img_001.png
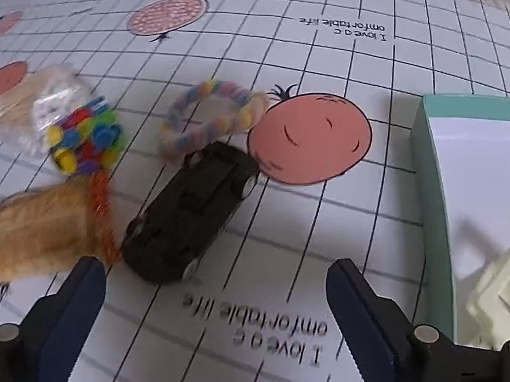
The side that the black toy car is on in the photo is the left.
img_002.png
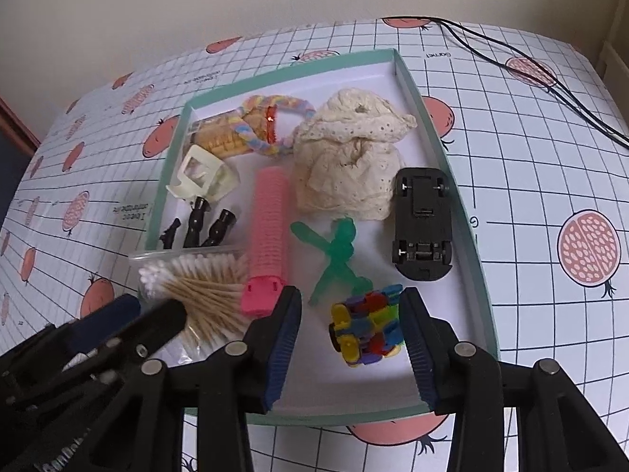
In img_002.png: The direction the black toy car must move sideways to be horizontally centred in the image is left.
